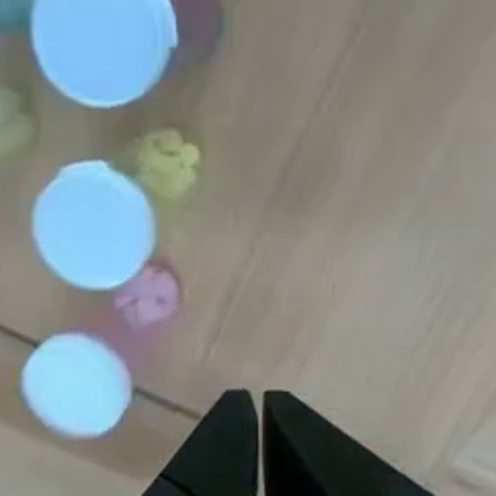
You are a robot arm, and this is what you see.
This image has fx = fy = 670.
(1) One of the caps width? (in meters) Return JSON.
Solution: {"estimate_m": 0.027}
